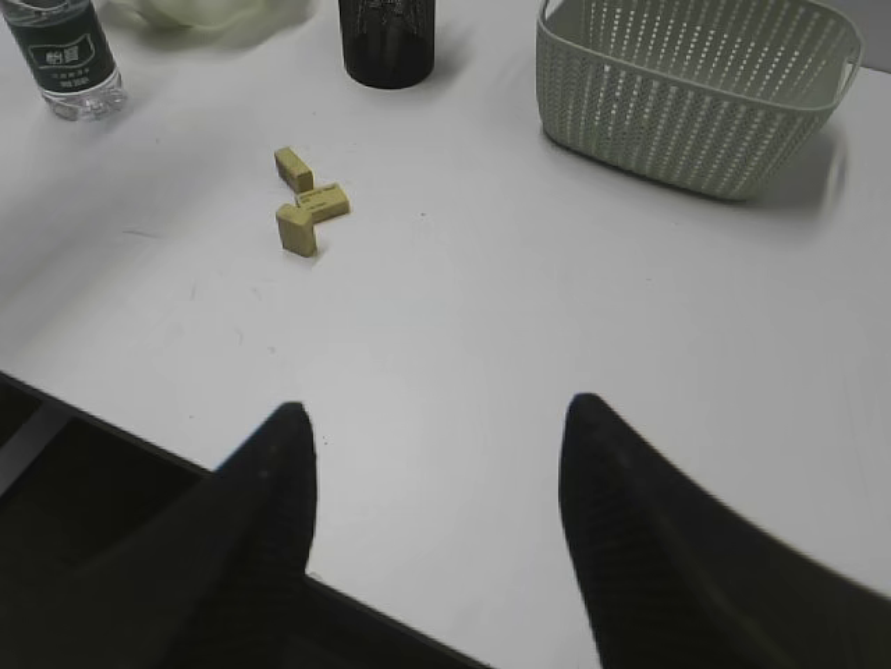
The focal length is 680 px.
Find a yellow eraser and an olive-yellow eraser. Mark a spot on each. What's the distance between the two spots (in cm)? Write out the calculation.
Yellow eraser: pixel (295, 222), depth ≈ 42.9 cm
Olive-yellow eraser: pixel (326, 202), depth ≈ 46.6 cm
Difference in the image plane ≈ 2.2 cm
Depth difference = 46.6 - 42.9 = 3.7 cm
Straight-line distance = √(difference in the image plane² + depth difference²) = √(2.2² + 3.7²) = 4.3 cm
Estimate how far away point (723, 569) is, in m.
0.071
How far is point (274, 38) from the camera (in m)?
0.604
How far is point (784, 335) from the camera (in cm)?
41.8
